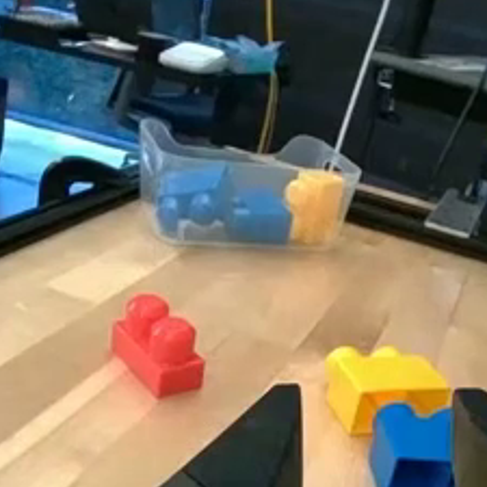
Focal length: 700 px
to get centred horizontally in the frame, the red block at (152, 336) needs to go right.
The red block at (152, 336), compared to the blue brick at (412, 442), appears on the left side in the image.
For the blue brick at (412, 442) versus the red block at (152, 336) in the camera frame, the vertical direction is down.
